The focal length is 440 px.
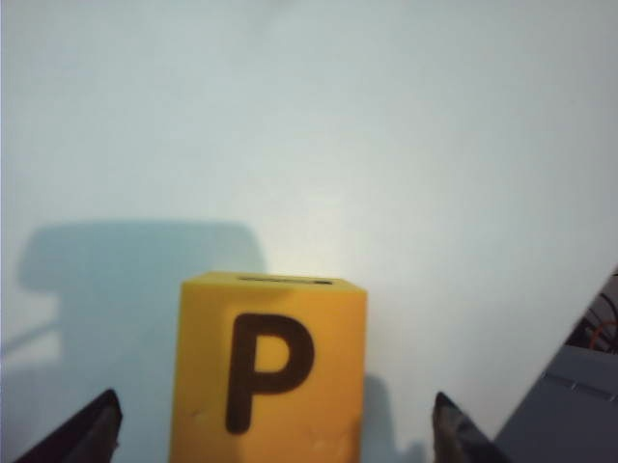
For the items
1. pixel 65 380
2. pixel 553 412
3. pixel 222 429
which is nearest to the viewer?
pixel 222 429

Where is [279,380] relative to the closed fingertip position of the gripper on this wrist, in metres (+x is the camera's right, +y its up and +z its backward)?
(-0.001, -0.001, -0.022)

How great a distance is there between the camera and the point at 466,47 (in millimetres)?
179

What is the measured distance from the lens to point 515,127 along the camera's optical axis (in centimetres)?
18.0

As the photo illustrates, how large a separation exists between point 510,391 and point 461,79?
12.6cm

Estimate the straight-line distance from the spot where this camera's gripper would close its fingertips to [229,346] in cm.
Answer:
2.6

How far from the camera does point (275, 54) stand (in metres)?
0.172

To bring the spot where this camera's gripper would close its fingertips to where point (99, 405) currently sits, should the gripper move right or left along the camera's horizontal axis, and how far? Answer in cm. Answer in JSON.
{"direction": "left", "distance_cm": 3.4}

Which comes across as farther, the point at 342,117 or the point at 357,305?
the point at 342,117

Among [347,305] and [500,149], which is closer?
[347,305]

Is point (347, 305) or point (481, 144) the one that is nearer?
point (347, 305)

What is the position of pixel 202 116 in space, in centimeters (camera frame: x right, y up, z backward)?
(-4.4, 4.5, -16.8)

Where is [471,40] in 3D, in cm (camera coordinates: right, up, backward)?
(6.3, 7.9, -18.0)

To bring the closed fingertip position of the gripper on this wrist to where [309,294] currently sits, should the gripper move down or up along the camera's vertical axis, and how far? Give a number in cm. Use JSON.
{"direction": "up", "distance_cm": 2.1}

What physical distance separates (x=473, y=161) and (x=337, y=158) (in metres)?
0.055

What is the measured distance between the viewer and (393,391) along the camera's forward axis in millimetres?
170

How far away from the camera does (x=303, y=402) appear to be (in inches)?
4.59

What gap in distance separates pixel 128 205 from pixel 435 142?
121 millimetres

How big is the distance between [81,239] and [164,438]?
79 millimetres

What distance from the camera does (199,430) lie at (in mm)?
114

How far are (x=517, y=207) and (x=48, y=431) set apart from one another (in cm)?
19.6

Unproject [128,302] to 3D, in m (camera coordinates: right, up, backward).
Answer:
(-0.069, -0.026, -0.162)

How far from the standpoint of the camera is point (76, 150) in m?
0.163

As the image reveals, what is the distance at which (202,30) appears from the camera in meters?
0.169

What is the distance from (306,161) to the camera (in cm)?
17.1

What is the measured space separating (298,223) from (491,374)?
9.7 centimetres

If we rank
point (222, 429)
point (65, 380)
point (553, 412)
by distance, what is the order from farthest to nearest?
1. point (553, 412)
2. point (65, 380)
3. point (222, 429)
